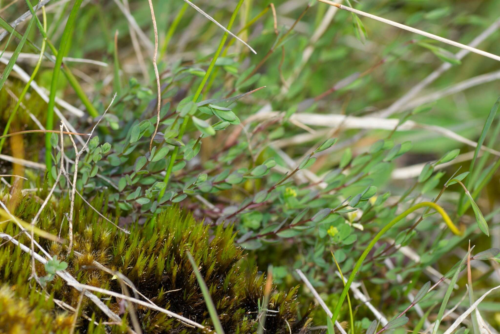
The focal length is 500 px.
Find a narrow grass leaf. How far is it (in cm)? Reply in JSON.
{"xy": [207, 296], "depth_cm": 14.2}
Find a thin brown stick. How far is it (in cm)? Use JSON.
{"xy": [76, 172], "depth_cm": 16.2}
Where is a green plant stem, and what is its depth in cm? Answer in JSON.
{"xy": [376, 239], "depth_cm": 14.8}
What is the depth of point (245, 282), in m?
0.174
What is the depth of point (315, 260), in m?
0.187
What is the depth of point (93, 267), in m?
0.157
